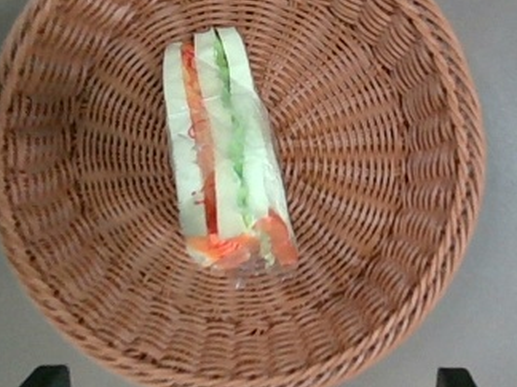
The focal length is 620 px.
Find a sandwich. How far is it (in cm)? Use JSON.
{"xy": [224, 172], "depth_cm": 30.4}
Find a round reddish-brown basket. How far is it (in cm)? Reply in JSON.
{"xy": [430, 75], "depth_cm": 35.8}
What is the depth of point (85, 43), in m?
0.385
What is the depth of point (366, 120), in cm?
39.2
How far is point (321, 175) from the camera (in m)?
0.394
